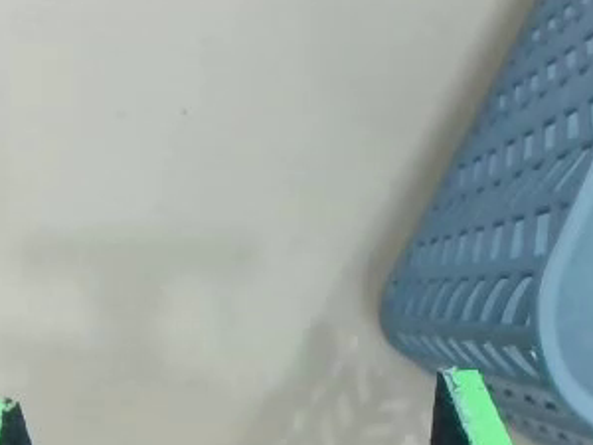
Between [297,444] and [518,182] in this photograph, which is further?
[297,444]

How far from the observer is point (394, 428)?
260 mm

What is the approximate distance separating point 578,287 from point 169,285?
164 mm

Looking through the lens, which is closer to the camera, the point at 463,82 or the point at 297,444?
the point at 297,444

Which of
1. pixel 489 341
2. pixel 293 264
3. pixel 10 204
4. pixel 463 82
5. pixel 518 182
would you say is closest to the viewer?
pixel 489 341

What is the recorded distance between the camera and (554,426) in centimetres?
20.1

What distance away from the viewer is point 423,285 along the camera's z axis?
0.228 meters

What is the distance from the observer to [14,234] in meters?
0.235

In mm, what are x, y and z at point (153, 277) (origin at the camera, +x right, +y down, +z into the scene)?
(-49, 19, 245)

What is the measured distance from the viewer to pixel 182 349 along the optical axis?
245 mm

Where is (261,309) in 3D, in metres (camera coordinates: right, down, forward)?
(-0.012, 0.031, 0.253)

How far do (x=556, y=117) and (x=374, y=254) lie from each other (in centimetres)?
9.5

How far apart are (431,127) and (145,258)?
12.0 centimetres

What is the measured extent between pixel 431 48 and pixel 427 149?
0.138 feet

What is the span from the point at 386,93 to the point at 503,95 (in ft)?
0.147

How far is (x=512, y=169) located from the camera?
0.673 ft

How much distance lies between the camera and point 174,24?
25.7 centimetres

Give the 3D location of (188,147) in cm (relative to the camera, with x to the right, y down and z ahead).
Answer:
(-3.8, -2.7, 25.3)

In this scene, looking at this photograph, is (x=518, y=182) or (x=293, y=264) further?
(x=293, y=264)

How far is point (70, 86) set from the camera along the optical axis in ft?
0.805

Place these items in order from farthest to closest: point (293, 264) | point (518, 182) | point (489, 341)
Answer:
point (293, 264)
point (518, 182)
point (489, 341)

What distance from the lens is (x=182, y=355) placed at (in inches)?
9.64

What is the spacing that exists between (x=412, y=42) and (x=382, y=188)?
61 mm
